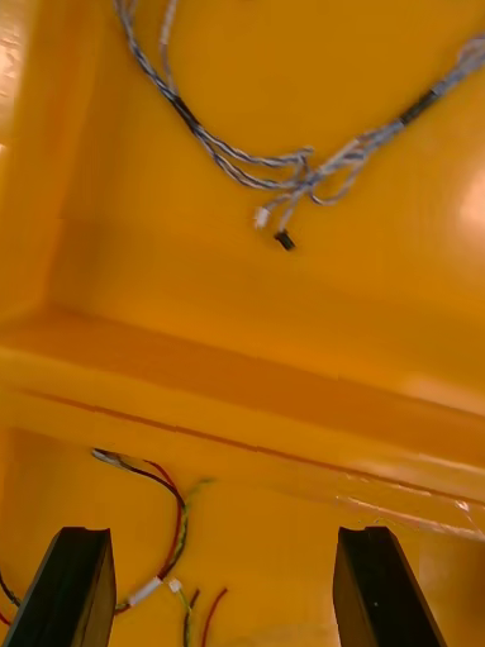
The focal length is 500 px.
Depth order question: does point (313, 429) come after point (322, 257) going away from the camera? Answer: No.
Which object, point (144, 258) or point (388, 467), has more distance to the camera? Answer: Point (144, 258).
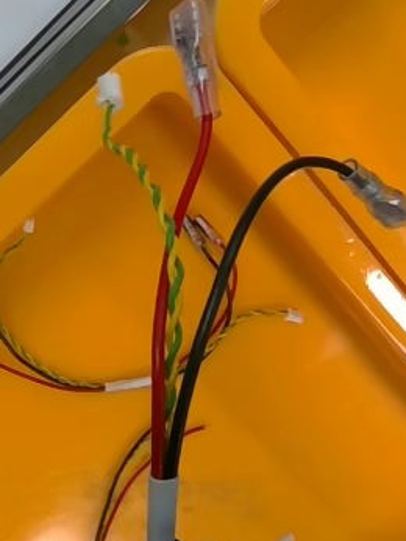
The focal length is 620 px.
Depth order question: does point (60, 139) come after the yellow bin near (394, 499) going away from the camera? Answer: No.
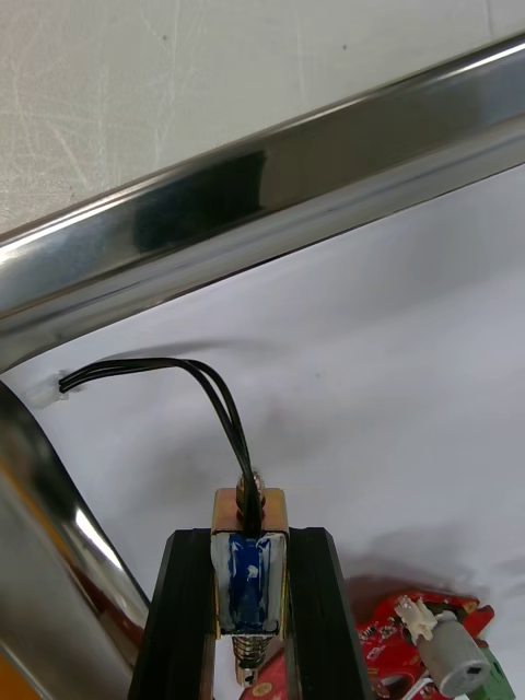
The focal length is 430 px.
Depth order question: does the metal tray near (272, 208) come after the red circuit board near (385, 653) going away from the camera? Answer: No.
